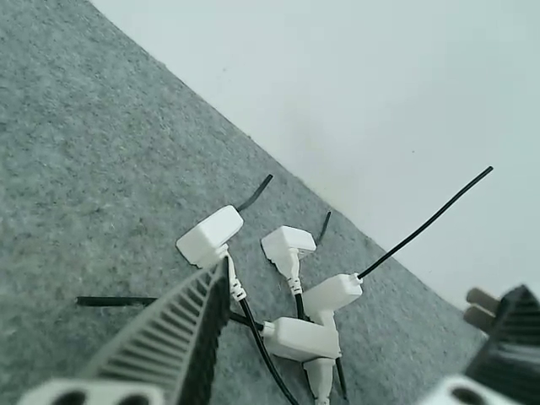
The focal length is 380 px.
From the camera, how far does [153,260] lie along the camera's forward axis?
0.243m

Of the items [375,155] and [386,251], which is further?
[386,251]

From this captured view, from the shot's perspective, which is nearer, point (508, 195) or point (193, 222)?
point (193, 222)

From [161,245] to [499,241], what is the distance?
0.515m

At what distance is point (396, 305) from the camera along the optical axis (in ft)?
1.528

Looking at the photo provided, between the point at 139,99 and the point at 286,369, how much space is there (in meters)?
0.258

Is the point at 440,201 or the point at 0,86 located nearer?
the point at 0,86

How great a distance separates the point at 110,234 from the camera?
23.2 centimetres

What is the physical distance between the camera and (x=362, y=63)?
41.4cm

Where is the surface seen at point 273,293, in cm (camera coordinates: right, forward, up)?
(0.4, 30.9, -7.3)

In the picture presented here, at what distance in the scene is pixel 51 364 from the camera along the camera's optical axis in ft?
0.551

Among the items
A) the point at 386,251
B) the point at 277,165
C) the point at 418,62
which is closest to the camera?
the point at 418,62

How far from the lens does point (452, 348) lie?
50.7 centimetres

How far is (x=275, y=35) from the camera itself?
0.396 metres

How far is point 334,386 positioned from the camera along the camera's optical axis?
29.2 cm

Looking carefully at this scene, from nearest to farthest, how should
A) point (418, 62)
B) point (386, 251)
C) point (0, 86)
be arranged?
point (0, 86)
point (418, 62)
point (386, 251)

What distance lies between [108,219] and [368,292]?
0.303 metres

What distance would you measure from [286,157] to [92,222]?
11.27 inches

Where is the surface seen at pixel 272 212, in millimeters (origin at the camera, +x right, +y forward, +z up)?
(3, 389, -9)

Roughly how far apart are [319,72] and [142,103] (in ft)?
0.632

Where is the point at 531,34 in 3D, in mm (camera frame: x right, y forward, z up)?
(274, 395, 177)

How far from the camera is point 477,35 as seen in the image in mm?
398

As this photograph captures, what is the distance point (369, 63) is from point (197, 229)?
0.281 meters
